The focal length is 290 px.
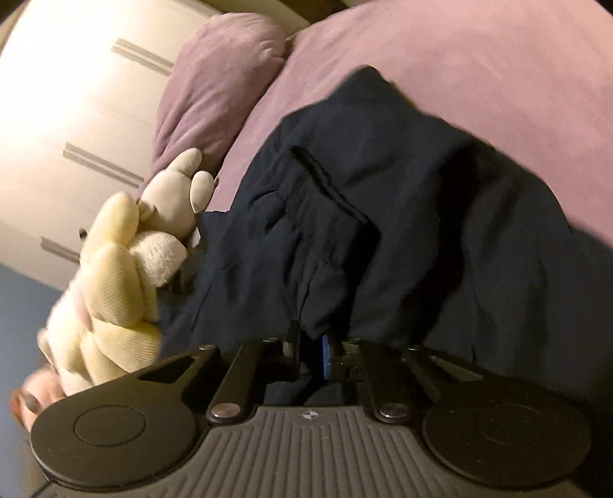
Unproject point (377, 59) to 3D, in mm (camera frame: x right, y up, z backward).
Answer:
(67, 205, -232)

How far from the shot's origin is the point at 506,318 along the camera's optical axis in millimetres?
82

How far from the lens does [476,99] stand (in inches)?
5.22

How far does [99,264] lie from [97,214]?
1815 mm

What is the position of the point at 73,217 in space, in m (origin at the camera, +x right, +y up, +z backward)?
(-1.812, 0.337, -1.596)

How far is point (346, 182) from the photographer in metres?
0.142

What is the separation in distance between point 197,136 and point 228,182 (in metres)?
0.183

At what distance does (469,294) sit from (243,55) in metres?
0.618

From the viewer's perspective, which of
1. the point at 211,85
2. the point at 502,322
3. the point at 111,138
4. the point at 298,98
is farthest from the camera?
the point at 111,138

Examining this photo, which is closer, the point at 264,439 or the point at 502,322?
the point at 264,439

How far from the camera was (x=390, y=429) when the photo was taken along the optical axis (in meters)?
0.050

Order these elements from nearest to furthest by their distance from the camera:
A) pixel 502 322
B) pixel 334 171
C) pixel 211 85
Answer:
pixel 502 322, pixel 334 171, pixel 211 85

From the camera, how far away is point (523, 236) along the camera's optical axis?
0.279 feet

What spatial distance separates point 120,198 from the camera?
478 mm

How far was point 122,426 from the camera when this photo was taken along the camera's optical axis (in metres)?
0.043

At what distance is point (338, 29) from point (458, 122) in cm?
35.8

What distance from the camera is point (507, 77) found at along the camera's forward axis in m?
0.115

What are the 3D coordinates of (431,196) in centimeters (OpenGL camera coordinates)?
(4.6, 2.5, -10.1)

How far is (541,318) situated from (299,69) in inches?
19.28

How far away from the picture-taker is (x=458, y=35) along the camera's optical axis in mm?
153

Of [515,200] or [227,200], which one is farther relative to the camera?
[227,200]

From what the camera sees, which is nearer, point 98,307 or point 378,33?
point 378,33

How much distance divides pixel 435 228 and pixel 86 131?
219.7 cm
